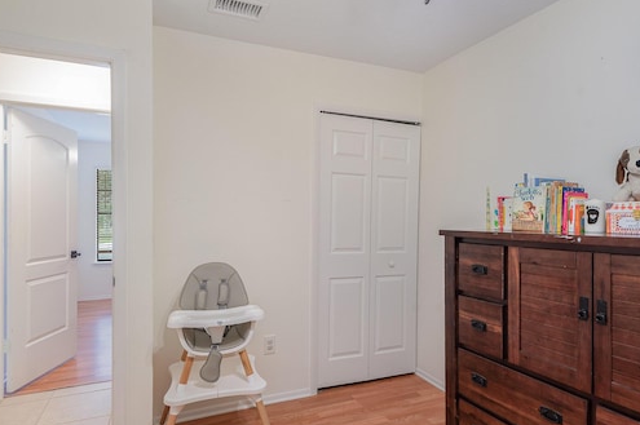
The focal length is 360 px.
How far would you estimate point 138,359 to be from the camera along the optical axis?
1.95m

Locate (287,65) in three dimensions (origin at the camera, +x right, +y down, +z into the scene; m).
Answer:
(-0.24, -1.08, 2.64)

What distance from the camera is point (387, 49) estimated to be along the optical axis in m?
2.64

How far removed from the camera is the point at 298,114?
2.68m

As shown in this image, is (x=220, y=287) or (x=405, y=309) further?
(x=405, y=309)

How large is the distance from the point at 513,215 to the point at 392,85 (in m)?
1.55

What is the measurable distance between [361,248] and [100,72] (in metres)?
2.41

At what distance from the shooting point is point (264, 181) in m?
2.60

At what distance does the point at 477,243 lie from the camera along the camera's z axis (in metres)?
1.91

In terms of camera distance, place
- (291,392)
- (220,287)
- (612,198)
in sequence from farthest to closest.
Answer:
(291,392)
(220,287)
(612,198)

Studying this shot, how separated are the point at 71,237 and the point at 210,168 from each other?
1885 millimetres

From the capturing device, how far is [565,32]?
202cm

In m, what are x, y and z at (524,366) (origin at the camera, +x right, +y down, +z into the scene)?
(0.93, 0.70, 1.69)

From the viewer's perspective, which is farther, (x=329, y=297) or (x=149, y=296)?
(x=329, y=297)

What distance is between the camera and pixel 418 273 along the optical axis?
3.11 metres

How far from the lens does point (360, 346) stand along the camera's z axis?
2.93m

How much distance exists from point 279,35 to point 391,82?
103 cm

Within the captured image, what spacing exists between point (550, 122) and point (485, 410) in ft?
5.31

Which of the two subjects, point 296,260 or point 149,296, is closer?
point 149,296

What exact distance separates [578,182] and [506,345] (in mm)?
946

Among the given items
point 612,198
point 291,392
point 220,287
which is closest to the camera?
point 612,198

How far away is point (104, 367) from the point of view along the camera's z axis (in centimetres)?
313

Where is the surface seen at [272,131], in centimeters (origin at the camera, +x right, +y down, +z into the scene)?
(-35, -59, 261)
